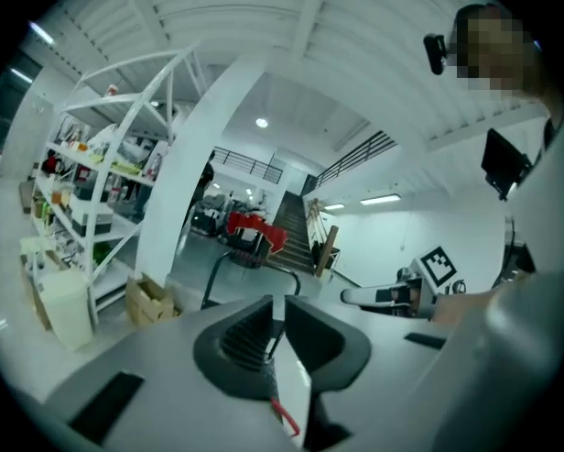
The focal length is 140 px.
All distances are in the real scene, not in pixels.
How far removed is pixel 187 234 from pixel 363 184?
4.008 meters

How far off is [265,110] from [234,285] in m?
6.768

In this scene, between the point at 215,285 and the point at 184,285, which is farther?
the point at 215,285

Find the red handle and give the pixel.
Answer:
(288, 418)

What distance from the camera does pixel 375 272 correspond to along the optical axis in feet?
9.521

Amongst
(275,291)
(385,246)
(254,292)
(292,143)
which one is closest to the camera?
(254,292)

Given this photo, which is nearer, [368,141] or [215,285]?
[215,285]

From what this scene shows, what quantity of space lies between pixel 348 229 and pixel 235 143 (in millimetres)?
6826

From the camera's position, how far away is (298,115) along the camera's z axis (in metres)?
4.838

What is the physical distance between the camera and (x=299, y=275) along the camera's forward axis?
2.727 m

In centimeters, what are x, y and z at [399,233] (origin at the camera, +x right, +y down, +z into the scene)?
(269.3, 16.0, 261.3)

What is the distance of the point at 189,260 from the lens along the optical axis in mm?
1499

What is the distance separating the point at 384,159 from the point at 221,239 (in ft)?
12.113

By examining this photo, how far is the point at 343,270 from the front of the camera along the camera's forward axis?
4.060 m

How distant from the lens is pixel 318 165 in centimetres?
749.1

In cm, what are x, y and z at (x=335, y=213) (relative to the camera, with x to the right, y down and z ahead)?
(225.1, -54.3, 557.9)

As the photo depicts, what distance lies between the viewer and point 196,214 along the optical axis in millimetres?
2872

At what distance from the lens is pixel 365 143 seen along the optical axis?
308.4cm
